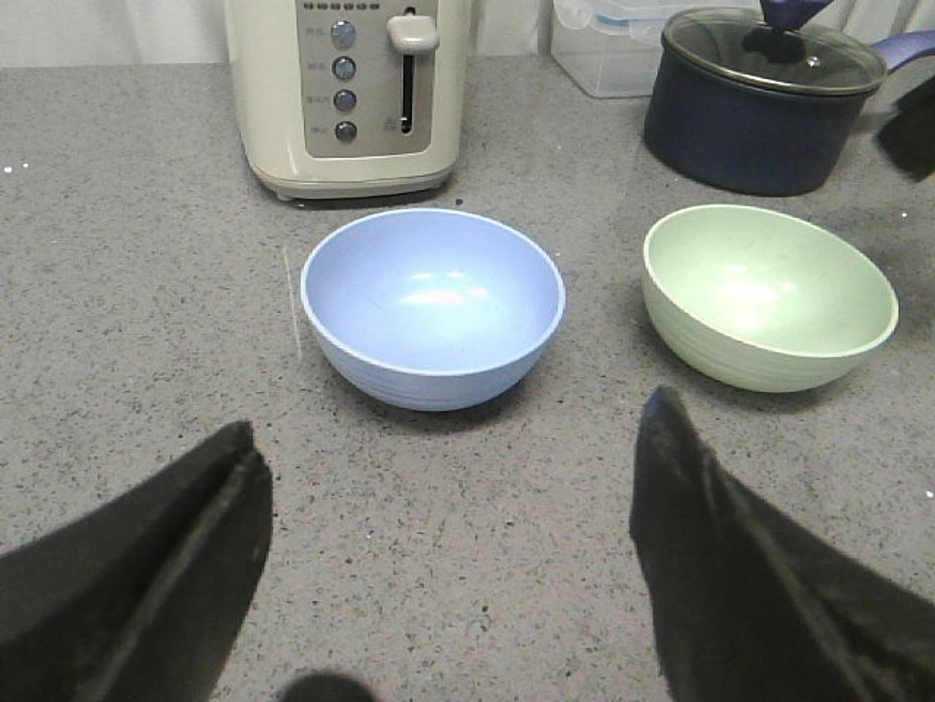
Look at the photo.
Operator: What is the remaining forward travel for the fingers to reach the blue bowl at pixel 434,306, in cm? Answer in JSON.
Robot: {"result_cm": 29.4}
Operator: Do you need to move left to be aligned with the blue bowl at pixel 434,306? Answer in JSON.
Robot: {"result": true}
